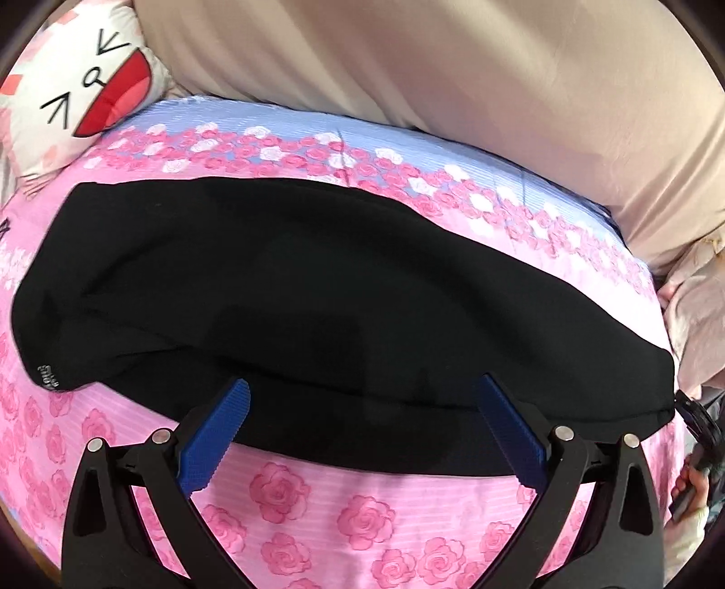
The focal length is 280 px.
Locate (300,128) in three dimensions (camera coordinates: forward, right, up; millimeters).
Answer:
(355, -89, 249)

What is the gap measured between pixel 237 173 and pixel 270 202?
0.124 meters

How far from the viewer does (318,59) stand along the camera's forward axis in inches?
11.45

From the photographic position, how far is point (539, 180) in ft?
1.361

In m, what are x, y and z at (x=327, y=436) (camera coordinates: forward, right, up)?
(0.153, -0.020, -0.085)

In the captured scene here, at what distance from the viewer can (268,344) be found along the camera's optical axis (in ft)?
0.541

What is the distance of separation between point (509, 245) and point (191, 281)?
0.336 m

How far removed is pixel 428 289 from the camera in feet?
0.644

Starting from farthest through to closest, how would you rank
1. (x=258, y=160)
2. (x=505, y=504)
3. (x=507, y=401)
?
(x=258, y=160) → (x=505, y=504) → (x=507, y=401)

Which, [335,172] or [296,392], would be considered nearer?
[296,392]

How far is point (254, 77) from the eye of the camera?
326mm

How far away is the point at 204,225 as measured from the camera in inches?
7.40

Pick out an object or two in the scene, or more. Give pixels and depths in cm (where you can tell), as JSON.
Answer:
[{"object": "beige curtain", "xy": [453, 68], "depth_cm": 24.9}, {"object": "pink rose-print bedsheet", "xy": [317, 512], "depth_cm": 12.9}, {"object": "blue band", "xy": [408, 145]}]

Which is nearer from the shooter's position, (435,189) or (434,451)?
(434,451)

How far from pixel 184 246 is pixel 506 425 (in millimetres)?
227

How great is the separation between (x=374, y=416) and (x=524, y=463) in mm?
111

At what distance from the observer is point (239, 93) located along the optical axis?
362 millimetres

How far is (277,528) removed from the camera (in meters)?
0.118
